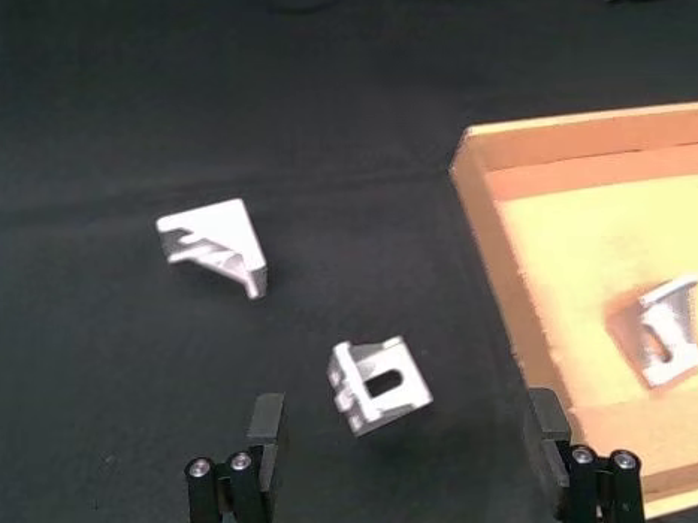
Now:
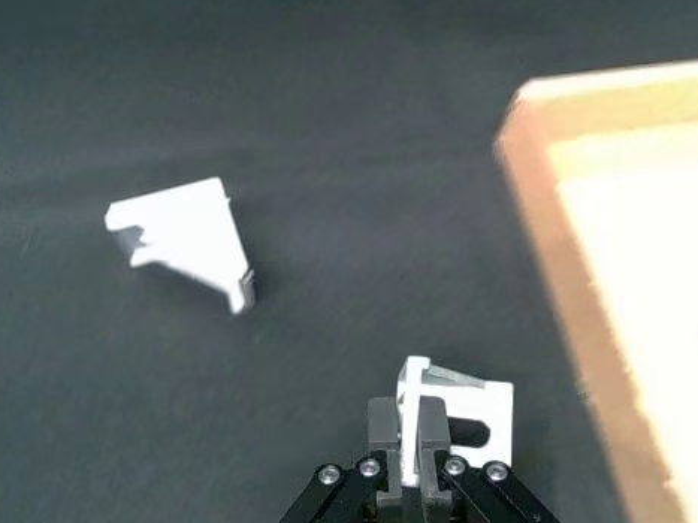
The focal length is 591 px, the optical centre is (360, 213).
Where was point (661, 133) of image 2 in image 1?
[577, 164]
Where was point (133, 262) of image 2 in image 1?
[171, 259]
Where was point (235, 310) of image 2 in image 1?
[252, 296]
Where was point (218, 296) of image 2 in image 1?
[239, 286]
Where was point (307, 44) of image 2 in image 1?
[301, 91]
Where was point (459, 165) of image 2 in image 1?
[422, 187]
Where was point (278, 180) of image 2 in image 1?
[281, 198]
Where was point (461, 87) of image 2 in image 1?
[422, 127]
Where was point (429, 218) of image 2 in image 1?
[399, 228]
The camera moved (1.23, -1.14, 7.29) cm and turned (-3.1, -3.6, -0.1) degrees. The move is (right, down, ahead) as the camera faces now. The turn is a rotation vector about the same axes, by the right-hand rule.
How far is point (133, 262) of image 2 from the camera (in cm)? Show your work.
Match in image 1: (171, 259)
Lens distortion: small
Corrected for the turn = (171, 259) rotated by (3.1, 3.6, 0.1) degrees = (212, 226)
Disparity in x = 212 - 133 = 79 px
Pixels from centre = 212 - 360 = -148 px
Depth = (focal length × move right - pixels from centre × move ahead) / disparity = (591 × 1.23 - (-148) × 7.29) / 79 = (726.93 - (-1078.92)) / 79 = 1805.85 / 79 = 22.9 cm
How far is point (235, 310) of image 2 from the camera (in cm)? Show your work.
Match in image 1: (252, 296)
Lens distortion: small
Corrected for the turn = (252, 296) rotated by (3.1, 3.6, 0.1) degrees = (290, 263)
Disparity in x = 290 - 235 = 55 px
Pixels from centre = 290 - 360 = -70 px
Depth = (focal length × move right - pixels from centre × move ahead) / disparity = (591 × 1.23 - (-70) × 7.29) / 55 = (726.93 - (-510.3)) / 55 = 1237.23 / 55 = 22.5 cm
